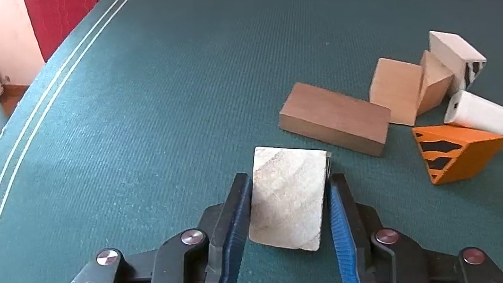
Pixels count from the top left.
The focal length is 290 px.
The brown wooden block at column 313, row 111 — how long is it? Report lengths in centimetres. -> 5.9 cm
